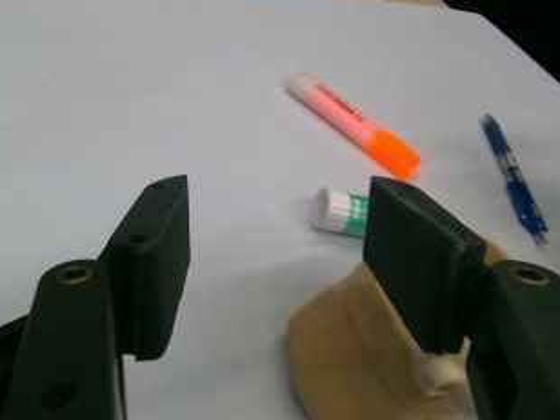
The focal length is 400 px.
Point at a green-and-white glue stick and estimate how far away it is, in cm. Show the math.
Position in the image: (339, 210)
Edges: (336, 234), (343, 193)
Size in pixels = √((343 - 336)² + (234 - 193)²) = 42 px
Real size ≈ 2.5 cm
Depth = focal length · real size / size in pixels = 400 · 2.5 / 42 = 23.8 cm
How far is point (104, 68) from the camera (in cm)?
27.1
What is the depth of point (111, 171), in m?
0.223
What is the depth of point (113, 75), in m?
0.270
